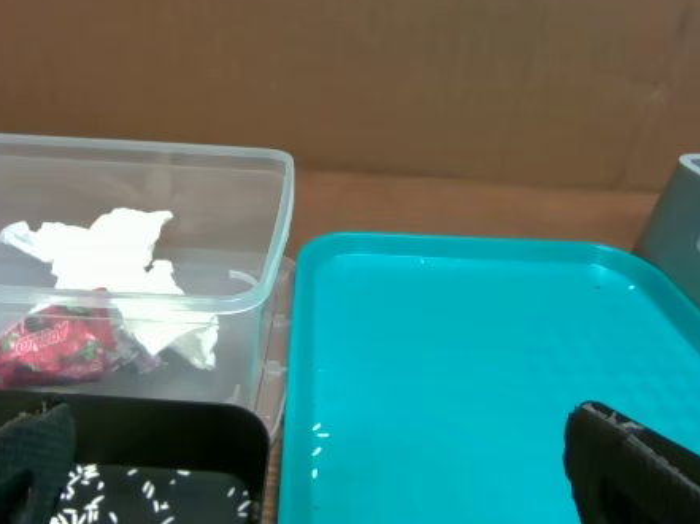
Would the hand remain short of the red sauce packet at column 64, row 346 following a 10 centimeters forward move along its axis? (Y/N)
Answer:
Y
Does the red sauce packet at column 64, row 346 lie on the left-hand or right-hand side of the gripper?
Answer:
The answer is left.
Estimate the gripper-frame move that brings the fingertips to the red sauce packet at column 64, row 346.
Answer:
Shift 12.6 centimeters left, 8.6 centimeters down and 13.1 centimeters forward.
